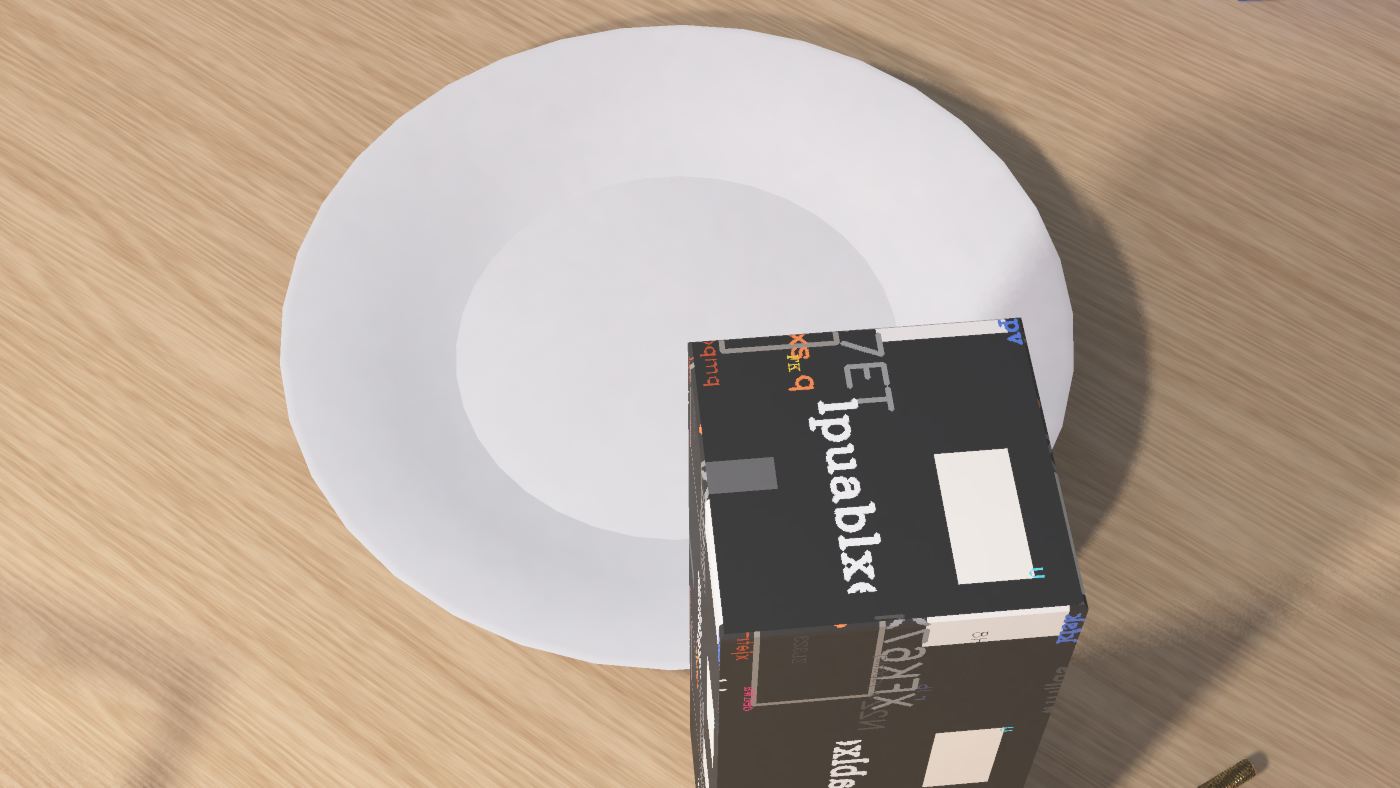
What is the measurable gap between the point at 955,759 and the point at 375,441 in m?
0.252

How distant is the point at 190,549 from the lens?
0.603 meters

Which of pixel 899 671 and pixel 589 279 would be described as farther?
pixel 589 279

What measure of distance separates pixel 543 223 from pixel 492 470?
0.337ft

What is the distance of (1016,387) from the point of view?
0.395 meters

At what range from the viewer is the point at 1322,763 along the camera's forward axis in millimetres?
564

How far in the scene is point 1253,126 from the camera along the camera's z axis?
0.703 metres

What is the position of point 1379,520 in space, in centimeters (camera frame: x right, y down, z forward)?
(21.6, 4.0, 61.0)

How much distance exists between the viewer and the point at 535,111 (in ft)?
2.247

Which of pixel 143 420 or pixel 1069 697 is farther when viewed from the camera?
pixel 143 420

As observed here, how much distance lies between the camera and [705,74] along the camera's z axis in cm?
69.3

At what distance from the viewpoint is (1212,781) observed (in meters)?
0.553

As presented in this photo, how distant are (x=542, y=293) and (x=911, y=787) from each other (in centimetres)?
27.2

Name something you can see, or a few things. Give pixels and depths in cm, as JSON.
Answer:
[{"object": "box", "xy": [874, 559], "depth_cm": 37.3}]

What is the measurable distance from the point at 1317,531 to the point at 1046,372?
99 mm

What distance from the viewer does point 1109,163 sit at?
0.693 m

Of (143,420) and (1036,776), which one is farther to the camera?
(143,420)

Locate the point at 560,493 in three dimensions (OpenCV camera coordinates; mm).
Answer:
(-44, 32, 610)
